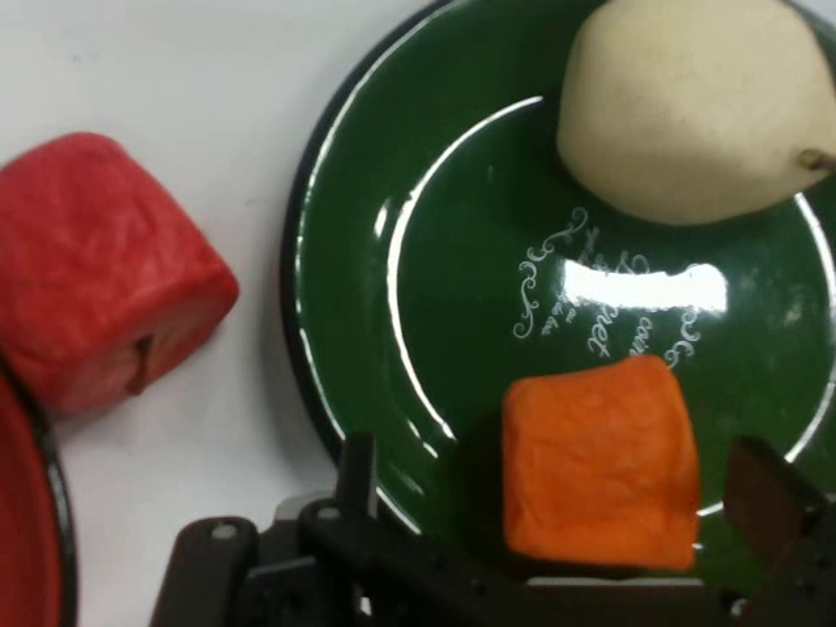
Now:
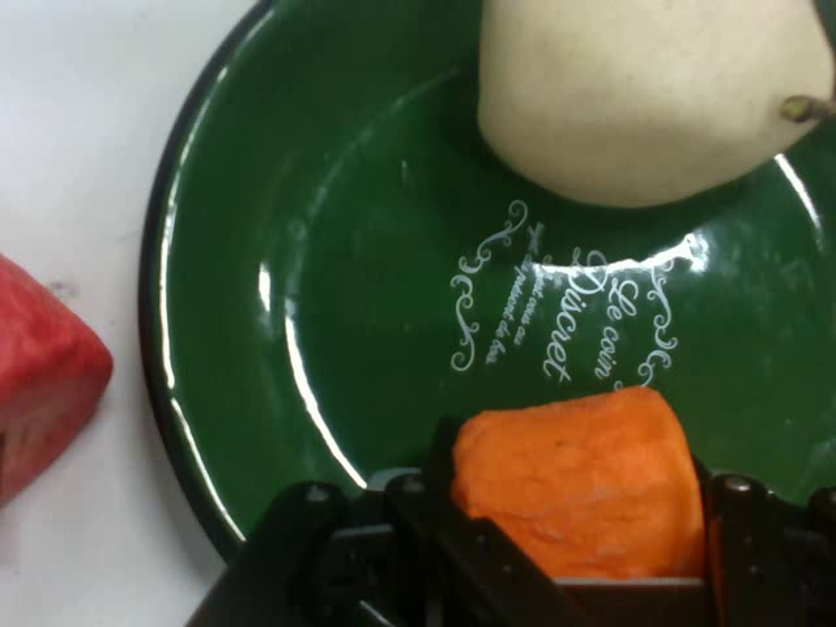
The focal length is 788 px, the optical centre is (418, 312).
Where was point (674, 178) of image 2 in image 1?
[709, 203]
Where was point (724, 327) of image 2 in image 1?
[737, 329]
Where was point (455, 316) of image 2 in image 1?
[519, 294]
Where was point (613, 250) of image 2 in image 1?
[654, 256]
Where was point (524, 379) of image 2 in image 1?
[571, 351]
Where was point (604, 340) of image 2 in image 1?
[639, 327]
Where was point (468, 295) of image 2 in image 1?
[532, 278]
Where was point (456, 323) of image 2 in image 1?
[520, 299]
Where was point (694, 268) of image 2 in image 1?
[719, 278]
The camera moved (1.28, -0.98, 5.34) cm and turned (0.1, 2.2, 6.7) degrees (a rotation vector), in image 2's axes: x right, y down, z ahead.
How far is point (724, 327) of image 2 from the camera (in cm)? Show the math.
Same point in image 1: (737, 329)
Lens distortion: small
Without the rotation = (737, 329) rotated by (-0.1, -2.2, -6.7) degrees = (702, 295)
Disparity in y = 295 - 327 = -32 px
Pixels from centre = 295 - 312 = -17 px
Depth = (focal length × move down - pixels from centre × move ahead) / disparity = (788 × (-0.98) - (-17) × 5.34) / (-32) = (-772.24 - (-90.78)) / (-32) = -681.46 / (-32) = 21.3 cm
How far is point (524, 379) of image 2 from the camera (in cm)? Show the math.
Same point in image 1: (571, 351)
Lens distortion: small
Without the rotation = (571, 351) rotated by (-0.1, -2.2, -6.7) degrees = (543, 336)
Disparity in y = 336 - 379 = -43 px
Pixels from centre = 336 - 312 = 24 px
Depth = (focal length × move down - pixels from centre × move ahead) / disparity = (788 × (-0.98) - 24 × 5.34) / (-43) = (-772.24 - 128.16) / (-43) = -900.4 / (-43) = 20.9 cm
